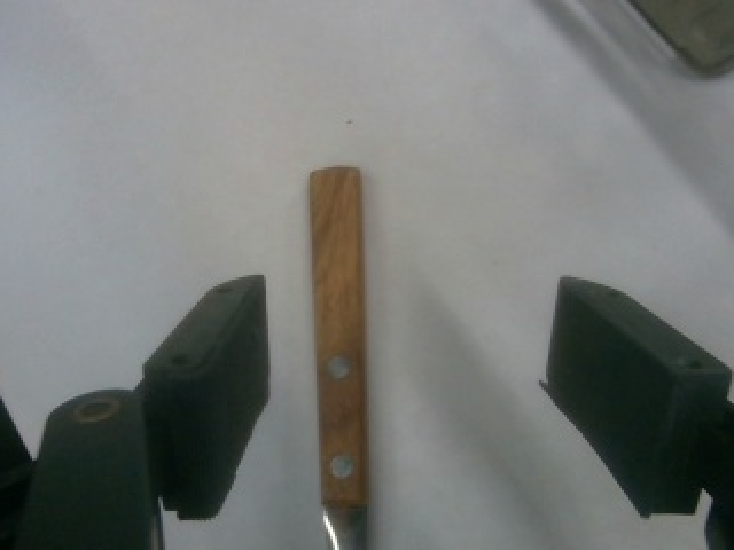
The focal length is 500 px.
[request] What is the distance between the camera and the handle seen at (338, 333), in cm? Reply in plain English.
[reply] Along the camera's viewing axis, the handle seen at (338, 333) is 14.3 centimetres out.
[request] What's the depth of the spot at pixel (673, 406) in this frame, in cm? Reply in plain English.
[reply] The range from the camera to the spot at pixel (673, 406) is 6.8 centimetres.
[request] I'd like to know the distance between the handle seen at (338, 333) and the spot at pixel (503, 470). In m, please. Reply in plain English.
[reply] The handle seen at (338, 333) and the spot at pixel (503, 470) are 0.063 metres apart.
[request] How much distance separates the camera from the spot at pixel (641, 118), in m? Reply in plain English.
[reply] The camera sees the spot at pixel (641, 118) at a depth of 0.159 metres.
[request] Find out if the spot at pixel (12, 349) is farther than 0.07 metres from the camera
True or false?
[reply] True.
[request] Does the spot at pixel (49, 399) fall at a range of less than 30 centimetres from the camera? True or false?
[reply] True.
